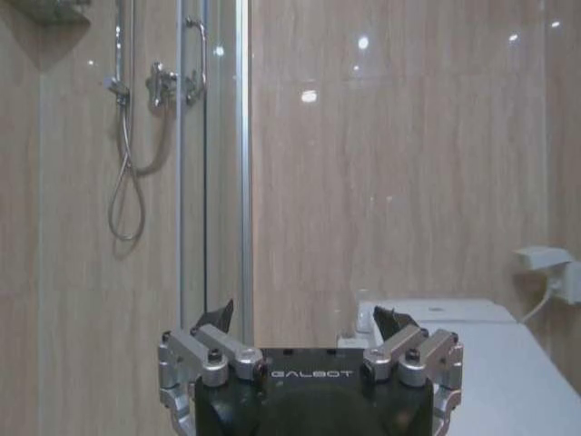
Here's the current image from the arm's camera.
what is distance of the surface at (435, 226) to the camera 95.9 cm.
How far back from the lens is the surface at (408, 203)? 97.9 cm.
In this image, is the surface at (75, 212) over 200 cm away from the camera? No.
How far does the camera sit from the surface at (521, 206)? 92.9 cm.
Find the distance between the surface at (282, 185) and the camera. 102.2 cm.
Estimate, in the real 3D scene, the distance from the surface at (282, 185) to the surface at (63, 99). 86.0 cm.
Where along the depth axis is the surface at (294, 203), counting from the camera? 101.3 cm.
